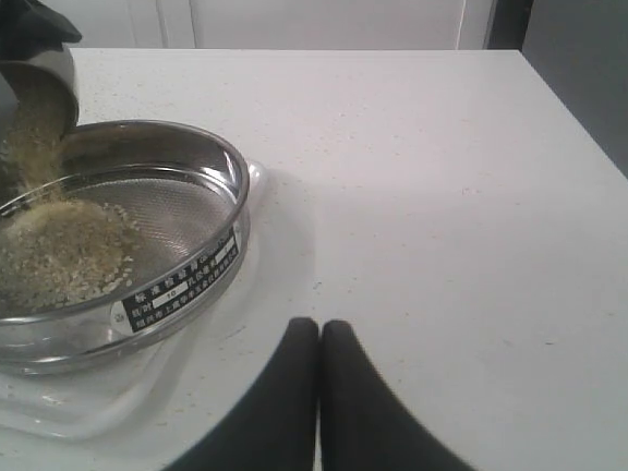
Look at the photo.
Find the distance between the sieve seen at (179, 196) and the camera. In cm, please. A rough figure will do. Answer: about 42 cm
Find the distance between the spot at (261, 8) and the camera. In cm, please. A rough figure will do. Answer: about 95 cm
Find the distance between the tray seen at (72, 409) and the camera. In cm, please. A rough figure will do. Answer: about 28 cm
